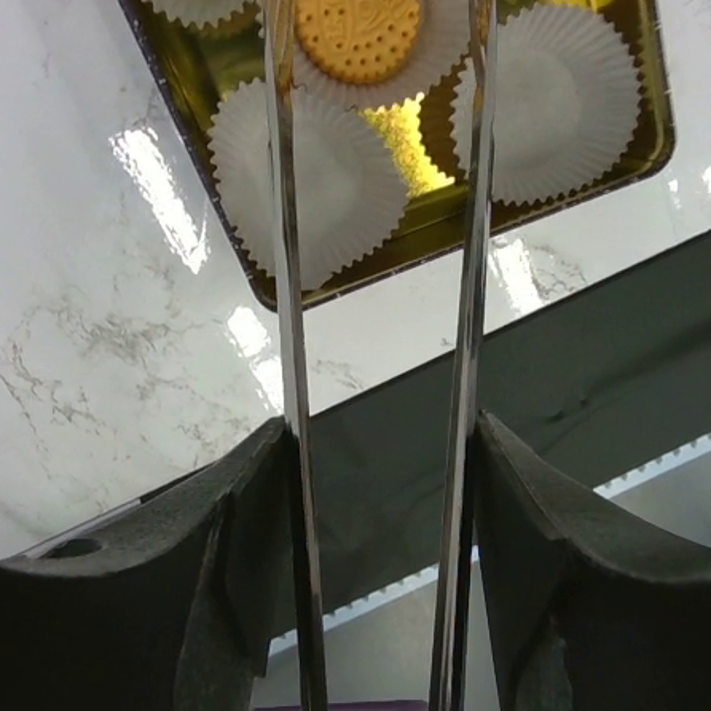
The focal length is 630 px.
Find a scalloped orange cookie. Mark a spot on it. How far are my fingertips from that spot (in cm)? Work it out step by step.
Where the fingertips would meet: at (378, 431), depth ≈ 14.9 cm
Scalloped orange cookie: at (361, 15), depth ≈ 23.3 cm
Forward = object depth - fingertip depth = 23.3 - 14.9 = 8.4 cm
Right of the fingertips ≈ -0.7 cm
Down from the fingertips ≈ -14.5 cm
Distance = sqrt(forward^2 + right^2 + down^2) = sqrt(8.4^2 + (-0.7)^2 + (-14.5)^2) = 16.8 cm
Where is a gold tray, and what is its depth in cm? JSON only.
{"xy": [196, 64], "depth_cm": 24.0}
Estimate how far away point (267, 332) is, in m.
0.29
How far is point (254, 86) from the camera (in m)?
0.22
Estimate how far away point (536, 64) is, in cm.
25.2
